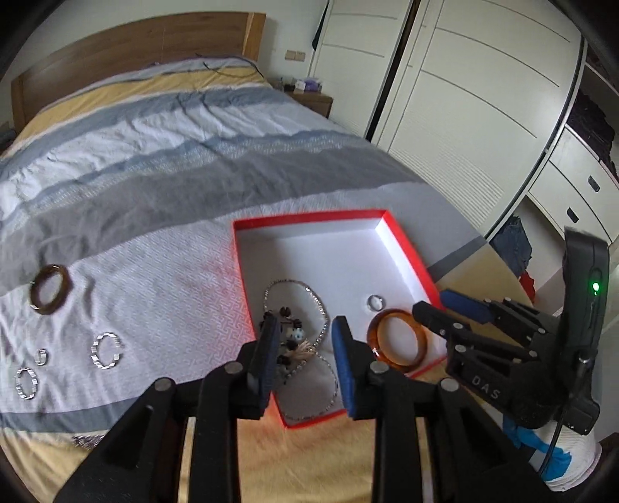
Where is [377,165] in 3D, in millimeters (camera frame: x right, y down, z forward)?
(159, -213, 485)

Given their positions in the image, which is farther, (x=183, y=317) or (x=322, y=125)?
(x=322, y=125)

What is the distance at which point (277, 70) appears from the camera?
1.369 m

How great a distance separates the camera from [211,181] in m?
0.332

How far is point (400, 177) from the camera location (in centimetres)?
46.9

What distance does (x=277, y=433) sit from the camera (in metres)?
0.158

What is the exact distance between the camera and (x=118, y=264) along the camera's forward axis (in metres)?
0.214

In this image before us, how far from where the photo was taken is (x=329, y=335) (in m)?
0.228

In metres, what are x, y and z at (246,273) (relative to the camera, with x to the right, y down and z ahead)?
(-0.063, 0.014, 0.244)

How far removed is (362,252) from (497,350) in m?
0.211

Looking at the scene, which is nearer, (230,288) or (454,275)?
(230,288)

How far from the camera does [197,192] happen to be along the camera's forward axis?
0.311m

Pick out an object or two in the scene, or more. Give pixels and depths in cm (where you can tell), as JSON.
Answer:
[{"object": "small silver ring", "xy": [41, 356]}, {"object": "amber bangle", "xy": [389, 360]}, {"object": "red box", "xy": [310, 219], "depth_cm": 27.4}, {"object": "brown bangle", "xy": [63, 282]}, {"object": "silver chain necklace", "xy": [319, 305]}]

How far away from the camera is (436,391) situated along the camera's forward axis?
0.208 ft

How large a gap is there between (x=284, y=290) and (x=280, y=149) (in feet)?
1.078

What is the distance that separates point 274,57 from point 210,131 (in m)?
1.453

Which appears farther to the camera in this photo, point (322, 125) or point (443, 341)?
point (322, 125)

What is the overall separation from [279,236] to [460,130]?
1087 mm
